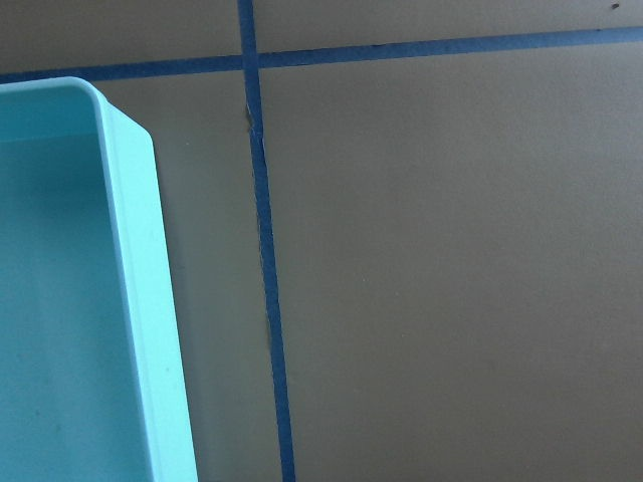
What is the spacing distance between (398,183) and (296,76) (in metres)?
0.10

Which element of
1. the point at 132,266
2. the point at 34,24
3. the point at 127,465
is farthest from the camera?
the point at 127,465

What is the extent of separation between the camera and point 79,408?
339 mm

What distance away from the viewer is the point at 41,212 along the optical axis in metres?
0.33

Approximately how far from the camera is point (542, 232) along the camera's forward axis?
0.34 m

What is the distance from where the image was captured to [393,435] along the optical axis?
35.7 centimetres

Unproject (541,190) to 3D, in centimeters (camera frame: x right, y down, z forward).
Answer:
(16.0, -3.6, 34.2)

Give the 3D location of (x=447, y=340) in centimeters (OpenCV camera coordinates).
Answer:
(9.4, 7.7, 35.1)

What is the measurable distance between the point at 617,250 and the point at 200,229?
1.018 ft

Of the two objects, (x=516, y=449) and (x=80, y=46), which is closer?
(x=80, y=46)

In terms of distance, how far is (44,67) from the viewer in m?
0.32

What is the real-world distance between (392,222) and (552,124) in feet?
0.45

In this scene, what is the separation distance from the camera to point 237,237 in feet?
1.10

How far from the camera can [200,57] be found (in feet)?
1.06

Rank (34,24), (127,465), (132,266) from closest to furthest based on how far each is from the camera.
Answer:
(132,266)
(34,24)
(127,465)

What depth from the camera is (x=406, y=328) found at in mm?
349

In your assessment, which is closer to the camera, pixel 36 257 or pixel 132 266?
pixel 132 266

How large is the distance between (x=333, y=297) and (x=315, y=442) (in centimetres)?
11.3

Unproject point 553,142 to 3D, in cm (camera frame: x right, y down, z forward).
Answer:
(16.8, -7.1, 33.8)

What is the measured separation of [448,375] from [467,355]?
0.02 metres

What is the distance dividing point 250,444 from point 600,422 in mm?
273

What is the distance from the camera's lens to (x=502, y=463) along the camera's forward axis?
36.3 cm

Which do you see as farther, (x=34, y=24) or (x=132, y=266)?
(x=34, y=24)
